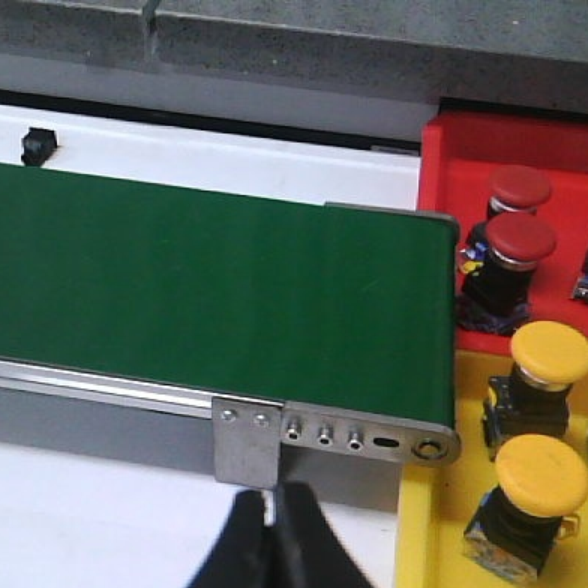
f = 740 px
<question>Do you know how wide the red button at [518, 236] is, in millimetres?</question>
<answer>I'd put it at 36 millimetres.</answer>
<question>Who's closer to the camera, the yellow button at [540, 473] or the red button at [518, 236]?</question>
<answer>The yellow button, I think.</answer>
